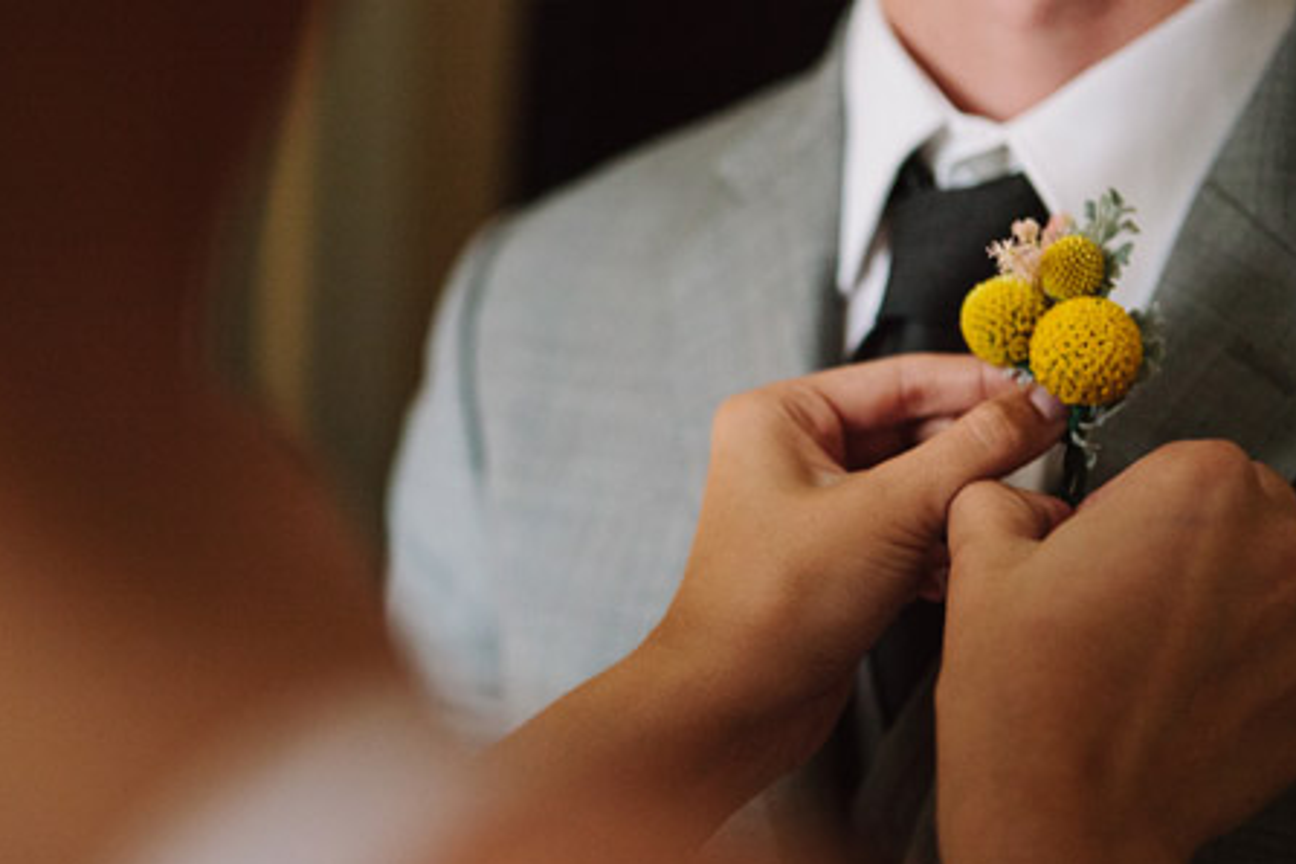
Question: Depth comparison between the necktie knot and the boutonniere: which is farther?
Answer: The necktie knot lies farther out.

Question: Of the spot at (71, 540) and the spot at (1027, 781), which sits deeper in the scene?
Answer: Probably the spot at (1027, 781).

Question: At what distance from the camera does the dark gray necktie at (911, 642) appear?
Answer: That's 0.586m.

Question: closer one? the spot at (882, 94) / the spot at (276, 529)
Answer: The spot at (276, 529) is nearer.

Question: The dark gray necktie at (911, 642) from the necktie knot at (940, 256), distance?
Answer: Looks like 0.116m.

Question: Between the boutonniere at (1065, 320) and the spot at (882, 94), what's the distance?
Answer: Close to 0.198m.

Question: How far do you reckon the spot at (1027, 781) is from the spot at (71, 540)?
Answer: It comes to 0.215m.

